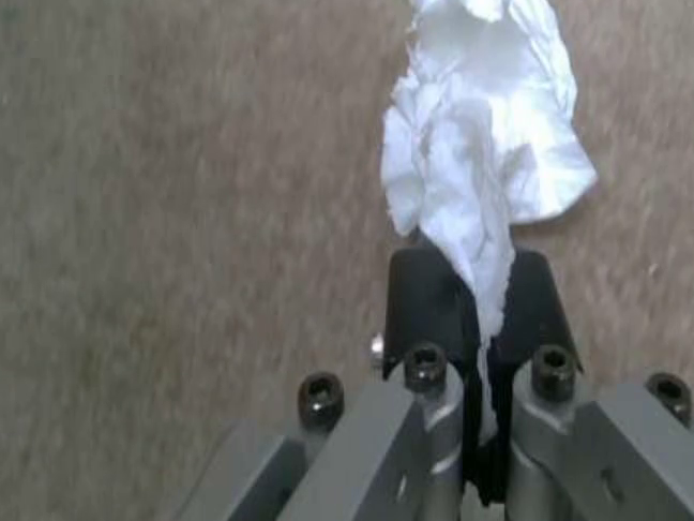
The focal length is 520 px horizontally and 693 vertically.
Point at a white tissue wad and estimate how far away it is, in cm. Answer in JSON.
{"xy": [484, 154], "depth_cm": 12.4}
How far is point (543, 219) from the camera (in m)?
0.133
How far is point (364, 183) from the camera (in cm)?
14.0
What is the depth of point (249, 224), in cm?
13.4
